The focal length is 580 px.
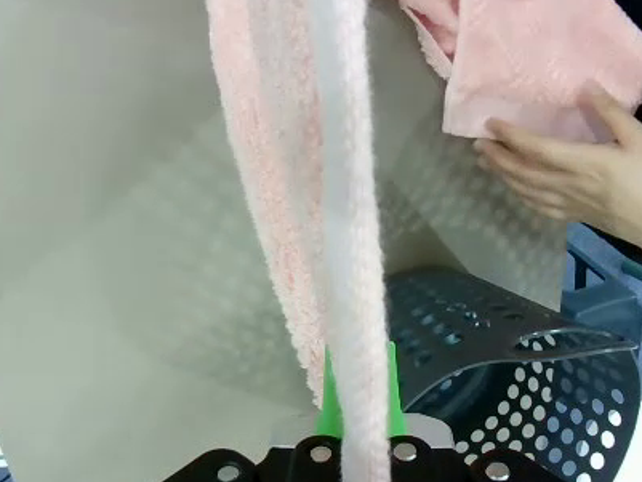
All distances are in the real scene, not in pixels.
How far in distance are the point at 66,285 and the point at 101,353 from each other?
0.069 m

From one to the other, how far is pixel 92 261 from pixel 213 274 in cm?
10.5

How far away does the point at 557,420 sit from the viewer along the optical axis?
48.7cm

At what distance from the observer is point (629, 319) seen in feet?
4.118

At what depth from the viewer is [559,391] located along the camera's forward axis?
0.492m

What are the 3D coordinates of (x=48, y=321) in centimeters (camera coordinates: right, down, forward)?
(-23.7, 7.0, 46.4)

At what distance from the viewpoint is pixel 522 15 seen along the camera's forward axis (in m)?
0.452

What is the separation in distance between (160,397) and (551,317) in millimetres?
350

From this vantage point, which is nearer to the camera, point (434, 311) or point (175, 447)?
point (434, 311)

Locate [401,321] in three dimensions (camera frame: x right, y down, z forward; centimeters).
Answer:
(6.0, 6.1, 43.1)

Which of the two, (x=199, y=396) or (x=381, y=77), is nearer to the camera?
(x=381, y=77)

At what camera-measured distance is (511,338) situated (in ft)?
1.100

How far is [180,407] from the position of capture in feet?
1.703

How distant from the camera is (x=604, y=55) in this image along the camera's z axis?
1.527ft

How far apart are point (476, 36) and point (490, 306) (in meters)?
0.226

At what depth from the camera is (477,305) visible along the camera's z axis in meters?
0.404

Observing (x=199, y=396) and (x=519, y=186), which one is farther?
(x=199, y=396)
